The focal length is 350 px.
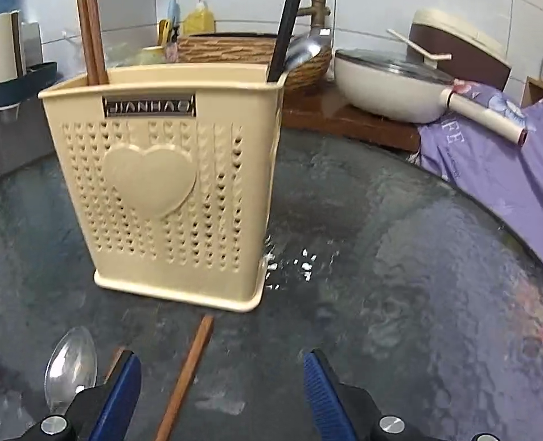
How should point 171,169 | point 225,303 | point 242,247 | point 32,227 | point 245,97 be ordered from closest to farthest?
point 245,97 < point 171,169 < point 242,247 < point 225,303 < point 32,227

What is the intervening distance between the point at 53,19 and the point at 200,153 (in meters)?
0.891

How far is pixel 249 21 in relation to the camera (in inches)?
40.04

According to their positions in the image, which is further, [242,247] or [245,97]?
[242,247]

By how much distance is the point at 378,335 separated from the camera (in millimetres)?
237

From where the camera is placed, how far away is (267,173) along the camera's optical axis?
191 mm

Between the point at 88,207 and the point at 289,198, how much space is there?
0.229m

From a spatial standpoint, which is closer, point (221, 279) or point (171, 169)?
point (171, 169)

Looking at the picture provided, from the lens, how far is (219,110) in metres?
0.166

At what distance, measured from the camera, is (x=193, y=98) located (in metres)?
0.163

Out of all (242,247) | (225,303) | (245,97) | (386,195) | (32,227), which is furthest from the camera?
(386,195)

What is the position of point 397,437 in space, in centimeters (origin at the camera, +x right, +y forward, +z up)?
(3.1, 6.5, -4.8)

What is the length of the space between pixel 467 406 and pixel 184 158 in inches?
9.42

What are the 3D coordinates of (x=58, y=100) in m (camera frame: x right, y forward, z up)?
(-0.119, 0.168, 0.074)

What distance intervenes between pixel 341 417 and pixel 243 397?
12.8 cm

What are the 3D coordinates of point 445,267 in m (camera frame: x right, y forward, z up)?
(0.173, 0.312, -0.040)

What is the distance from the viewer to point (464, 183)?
62.4 centimetres

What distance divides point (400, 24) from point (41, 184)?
107.6 cm

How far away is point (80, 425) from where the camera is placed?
2.48 inches

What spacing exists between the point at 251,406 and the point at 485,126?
27.16 inches

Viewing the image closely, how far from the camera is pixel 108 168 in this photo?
0.622ft

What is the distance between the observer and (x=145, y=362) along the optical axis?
19.9 cm

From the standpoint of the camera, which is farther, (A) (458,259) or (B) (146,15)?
(B) (146,15)
